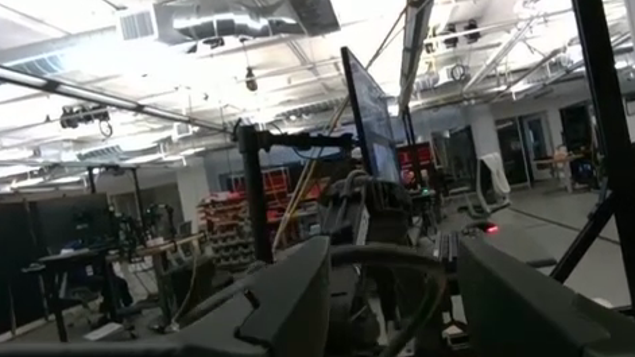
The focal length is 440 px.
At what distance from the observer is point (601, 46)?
0.679 meters

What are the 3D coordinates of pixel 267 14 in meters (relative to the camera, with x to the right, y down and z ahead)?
(-0.417, -1.410, 3.786)

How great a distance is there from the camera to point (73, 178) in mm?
5309

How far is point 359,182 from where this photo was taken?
18.48 inches

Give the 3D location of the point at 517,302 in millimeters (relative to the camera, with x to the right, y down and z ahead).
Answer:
(34, 21, 71)

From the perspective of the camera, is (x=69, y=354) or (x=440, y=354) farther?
(x=440, y=354)

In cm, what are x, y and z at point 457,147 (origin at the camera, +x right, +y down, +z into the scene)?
(174.9, -38.5, 529.3)

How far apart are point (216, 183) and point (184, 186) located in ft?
1.251

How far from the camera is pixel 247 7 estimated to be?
12.163ft

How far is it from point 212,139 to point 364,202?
5.361 meters

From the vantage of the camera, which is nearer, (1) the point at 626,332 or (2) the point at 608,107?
(1) the point at 626,332

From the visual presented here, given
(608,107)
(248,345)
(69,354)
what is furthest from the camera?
(608,107)

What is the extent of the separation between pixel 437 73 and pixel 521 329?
570.7cm

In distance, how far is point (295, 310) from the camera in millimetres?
69

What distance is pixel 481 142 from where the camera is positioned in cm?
543.4

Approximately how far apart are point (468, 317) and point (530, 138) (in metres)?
5.903

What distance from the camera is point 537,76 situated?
5.260 m

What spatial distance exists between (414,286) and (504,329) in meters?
0.460

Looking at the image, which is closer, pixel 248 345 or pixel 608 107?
pixel 248 345

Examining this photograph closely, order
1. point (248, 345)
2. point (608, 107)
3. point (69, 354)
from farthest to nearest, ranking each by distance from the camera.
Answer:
point (608, 107) > point (248, 345) > point (69, 354)

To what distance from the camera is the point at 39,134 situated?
5250 millimetres

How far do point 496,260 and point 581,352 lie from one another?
0.032 m

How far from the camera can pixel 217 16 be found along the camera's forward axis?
144.62 inches
